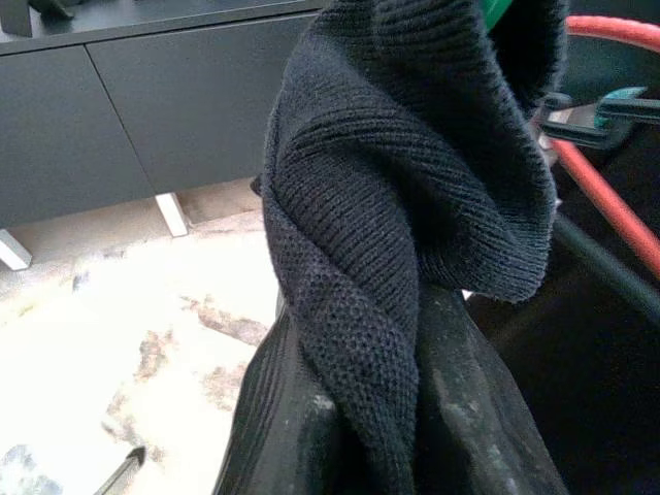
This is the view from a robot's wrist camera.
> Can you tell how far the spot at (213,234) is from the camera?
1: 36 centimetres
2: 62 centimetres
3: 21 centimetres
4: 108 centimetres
4
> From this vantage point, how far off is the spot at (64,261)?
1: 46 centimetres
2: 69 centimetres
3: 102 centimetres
3
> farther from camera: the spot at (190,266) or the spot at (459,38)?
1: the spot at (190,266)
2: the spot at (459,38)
1
